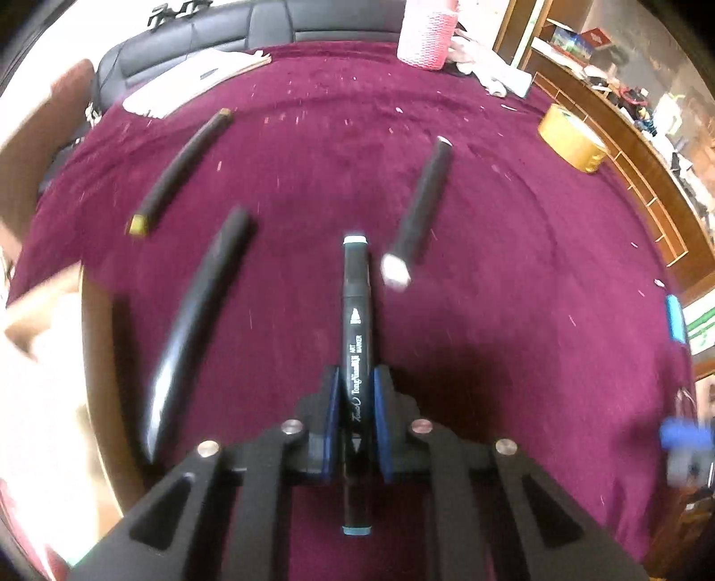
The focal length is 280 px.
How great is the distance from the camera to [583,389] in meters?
0.138

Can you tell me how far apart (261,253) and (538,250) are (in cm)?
20.1

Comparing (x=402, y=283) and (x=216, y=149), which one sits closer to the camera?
(x=402, y=283)

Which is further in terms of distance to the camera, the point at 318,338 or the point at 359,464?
the point at 318,338

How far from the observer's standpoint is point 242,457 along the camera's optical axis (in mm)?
63

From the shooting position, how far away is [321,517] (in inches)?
4.02

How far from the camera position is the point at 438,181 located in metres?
0.181

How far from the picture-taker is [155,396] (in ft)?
0.339

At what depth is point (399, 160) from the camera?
198 millimetres

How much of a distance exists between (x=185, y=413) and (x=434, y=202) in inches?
7.86

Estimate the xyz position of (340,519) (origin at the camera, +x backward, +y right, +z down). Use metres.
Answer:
(-0.102, -0.008, 0.107)

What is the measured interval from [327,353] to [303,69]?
1.221 ft

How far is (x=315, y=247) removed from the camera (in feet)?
0.520

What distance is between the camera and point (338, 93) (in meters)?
0.241

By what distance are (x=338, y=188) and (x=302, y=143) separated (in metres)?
0.065

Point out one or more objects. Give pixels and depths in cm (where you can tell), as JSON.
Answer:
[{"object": "cardboard box", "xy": [96, 357]}, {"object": "tape roll", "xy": [571, 138]}, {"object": "maroon tablecloth", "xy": [491, 313], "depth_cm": 15.3}, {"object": "pink cup", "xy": [426, 35]}, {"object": "notebook", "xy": [192, 85]}]

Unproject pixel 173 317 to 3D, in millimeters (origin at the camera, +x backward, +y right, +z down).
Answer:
(-133, -106, 10)
